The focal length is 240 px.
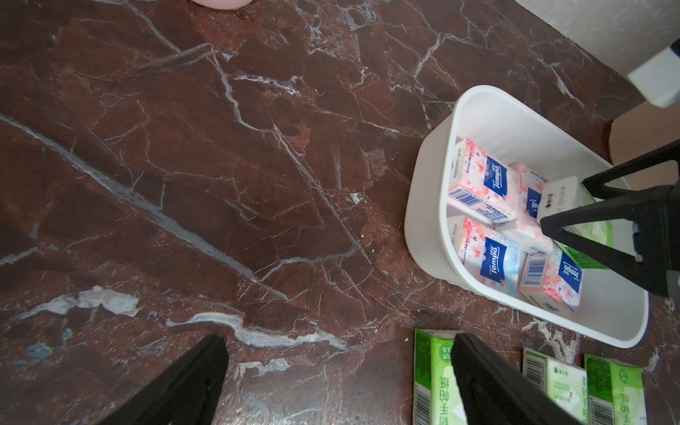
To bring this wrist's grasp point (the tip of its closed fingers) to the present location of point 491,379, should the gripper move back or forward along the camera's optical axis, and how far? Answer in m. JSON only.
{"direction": "back", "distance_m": 0.024}

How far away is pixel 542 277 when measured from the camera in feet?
0.772

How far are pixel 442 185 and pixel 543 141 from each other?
155 mm

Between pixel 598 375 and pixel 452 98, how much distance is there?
1.066 ft

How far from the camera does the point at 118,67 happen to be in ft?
0.563

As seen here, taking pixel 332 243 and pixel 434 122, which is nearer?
pixel 332 243

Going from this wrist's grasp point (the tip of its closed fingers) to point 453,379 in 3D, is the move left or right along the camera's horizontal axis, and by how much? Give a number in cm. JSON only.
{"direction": "right", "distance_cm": 8.8}

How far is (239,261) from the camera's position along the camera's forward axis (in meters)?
0.175

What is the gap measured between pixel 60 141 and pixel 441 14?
391 mm

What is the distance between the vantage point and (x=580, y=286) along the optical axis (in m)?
0.245

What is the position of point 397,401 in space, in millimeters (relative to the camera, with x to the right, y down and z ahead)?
(48, 145, 194)

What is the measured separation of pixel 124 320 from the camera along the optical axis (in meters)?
0.148

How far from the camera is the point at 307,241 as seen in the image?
194 millimetres

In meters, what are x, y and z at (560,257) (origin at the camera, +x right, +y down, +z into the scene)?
(0.227, 0.045, 0.243)

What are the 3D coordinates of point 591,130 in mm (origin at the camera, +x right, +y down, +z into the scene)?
(393, -117, 370)

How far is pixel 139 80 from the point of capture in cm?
17.5

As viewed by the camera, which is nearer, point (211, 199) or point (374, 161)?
point (211, 199)

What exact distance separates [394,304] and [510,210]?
14.2 centimetres

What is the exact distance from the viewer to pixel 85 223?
150 millimetres

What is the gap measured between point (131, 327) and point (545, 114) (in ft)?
1.646

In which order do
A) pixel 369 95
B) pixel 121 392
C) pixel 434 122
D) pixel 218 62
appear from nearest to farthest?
pixel 121 392, pixel 218 62, pixel 369 95, pixel 434 122

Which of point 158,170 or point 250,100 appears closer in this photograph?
point 158,170

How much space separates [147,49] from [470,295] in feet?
1.125

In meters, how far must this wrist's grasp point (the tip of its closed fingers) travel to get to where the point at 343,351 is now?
0.106

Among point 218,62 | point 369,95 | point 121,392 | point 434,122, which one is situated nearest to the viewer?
point 121,392

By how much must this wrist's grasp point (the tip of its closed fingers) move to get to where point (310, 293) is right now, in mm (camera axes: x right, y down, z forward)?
(-22, 10, 92)

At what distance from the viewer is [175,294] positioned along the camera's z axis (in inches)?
6.25
